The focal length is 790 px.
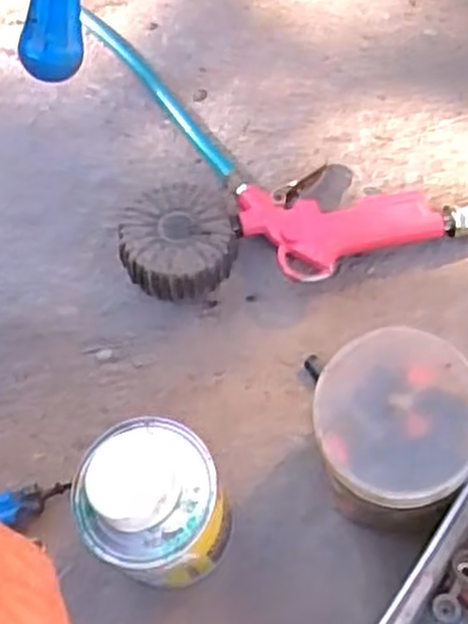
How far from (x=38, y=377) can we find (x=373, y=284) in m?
0.215

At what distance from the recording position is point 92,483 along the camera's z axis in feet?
1.167

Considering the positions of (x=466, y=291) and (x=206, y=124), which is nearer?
(x=466, y=291)

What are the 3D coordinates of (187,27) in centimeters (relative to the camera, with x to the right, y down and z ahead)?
(-3.6, -21.9, 59.2)

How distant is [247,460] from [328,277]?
0.407ft

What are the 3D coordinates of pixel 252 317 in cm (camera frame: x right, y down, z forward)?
(1.2, 0.2, 50.4)

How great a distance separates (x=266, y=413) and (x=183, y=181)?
0.154 m

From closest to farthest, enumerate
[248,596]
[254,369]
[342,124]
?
[248,596] → [254,369] → [342,124]

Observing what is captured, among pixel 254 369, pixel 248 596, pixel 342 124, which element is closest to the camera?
pixel 248 596

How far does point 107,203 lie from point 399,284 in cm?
20.0

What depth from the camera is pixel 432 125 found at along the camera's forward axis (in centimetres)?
53.9

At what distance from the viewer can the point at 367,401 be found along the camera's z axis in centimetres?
40.6

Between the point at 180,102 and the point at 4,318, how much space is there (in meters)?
0.191

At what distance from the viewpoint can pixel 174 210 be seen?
490 millimetres

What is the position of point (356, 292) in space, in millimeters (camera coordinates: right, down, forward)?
(78, -13, 502)

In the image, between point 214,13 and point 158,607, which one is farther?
point 214,13

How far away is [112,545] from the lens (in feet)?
1.219

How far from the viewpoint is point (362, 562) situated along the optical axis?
437 millimetres

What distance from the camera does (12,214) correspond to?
1.752ft

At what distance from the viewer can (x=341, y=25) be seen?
580 mm

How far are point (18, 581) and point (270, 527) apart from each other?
197mm

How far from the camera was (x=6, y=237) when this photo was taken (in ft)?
1.737
